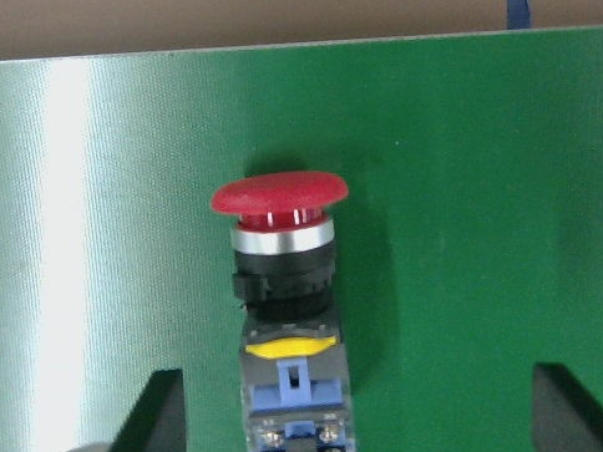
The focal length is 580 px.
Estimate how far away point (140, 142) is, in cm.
18.5
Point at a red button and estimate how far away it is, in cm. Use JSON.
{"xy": [279, 201], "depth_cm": 16.4}
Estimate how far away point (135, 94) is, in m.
0.183
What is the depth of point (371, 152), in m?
0.184
